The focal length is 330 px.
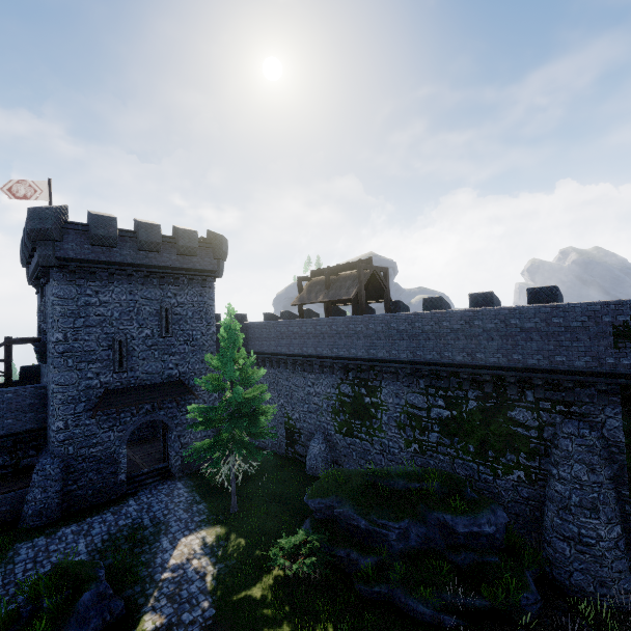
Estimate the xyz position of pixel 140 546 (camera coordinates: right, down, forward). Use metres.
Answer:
(-8.09, 10.69, 15.67)

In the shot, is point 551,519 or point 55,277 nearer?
point 551,519

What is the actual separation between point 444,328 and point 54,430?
2188 cm

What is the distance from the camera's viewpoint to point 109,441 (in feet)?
67.3

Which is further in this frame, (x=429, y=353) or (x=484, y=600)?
(x=429, y=353)

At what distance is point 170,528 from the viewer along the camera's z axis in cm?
1665

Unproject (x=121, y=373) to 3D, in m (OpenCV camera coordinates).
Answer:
(-12.19, 3.63, 21.13)

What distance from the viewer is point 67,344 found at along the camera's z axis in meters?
19.3

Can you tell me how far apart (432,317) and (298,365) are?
11675 millimetres

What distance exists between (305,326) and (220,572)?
14289 millimetres

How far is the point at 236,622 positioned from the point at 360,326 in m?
14.0

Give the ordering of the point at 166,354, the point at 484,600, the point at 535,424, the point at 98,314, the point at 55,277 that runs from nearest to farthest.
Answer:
1. the point at 484,600
2. the point at 535,424
3. the point at 55,277
4. the point at 98,314
5. the point at 166,354

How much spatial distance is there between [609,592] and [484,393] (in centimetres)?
729

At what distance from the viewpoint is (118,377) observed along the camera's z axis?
20996 mm

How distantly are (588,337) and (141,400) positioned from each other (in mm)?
23496

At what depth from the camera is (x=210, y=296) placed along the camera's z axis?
83.2 ft

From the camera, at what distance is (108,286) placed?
20.8 metres

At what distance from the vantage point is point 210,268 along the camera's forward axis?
24.9 meters

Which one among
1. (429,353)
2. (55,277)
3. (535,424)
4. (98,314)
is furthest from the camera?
(98,314)

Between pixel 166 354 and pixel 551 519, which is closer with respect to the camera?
pixel 551 519

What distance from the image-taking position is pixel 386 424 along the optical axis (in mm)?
19381

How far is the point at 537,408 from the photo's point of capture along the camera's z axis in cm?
1388

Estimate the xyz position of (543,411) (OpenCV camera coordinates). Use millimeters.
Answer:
(9422, 3966, 13712)
